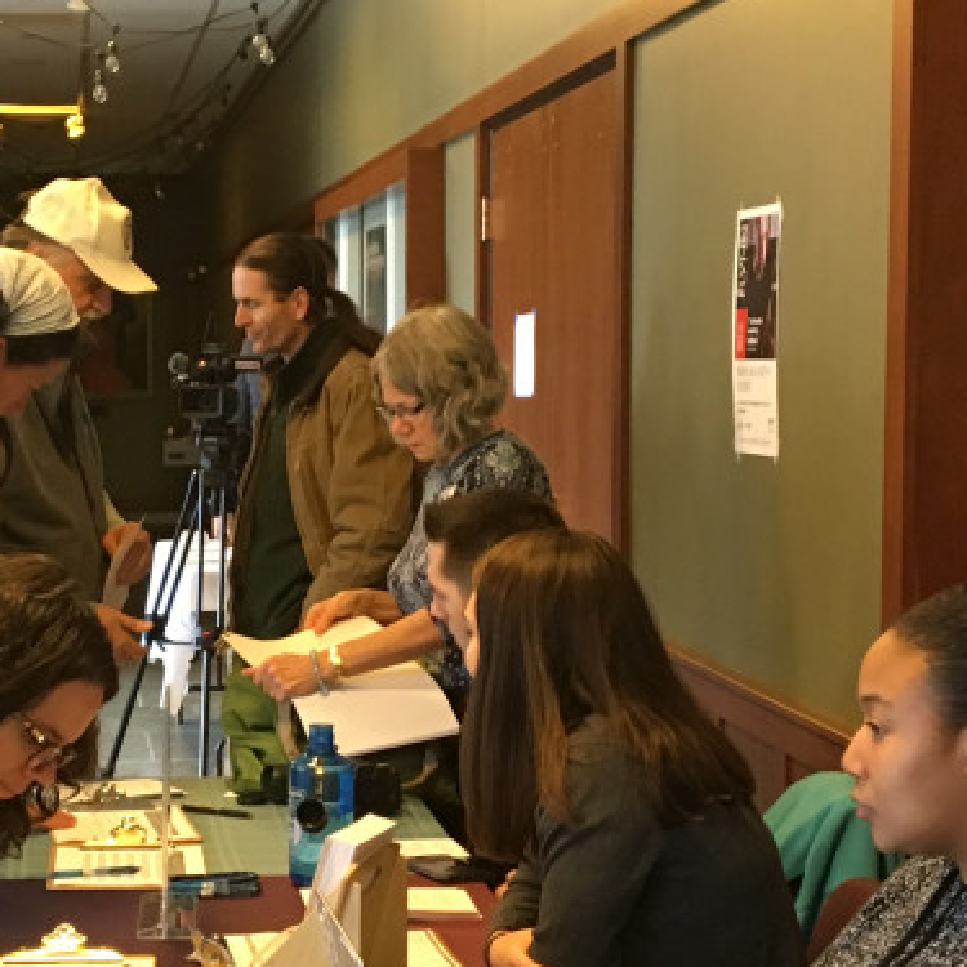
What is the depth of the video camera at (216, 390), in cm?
534.4
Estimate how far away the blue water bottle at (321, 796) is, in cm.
284.2
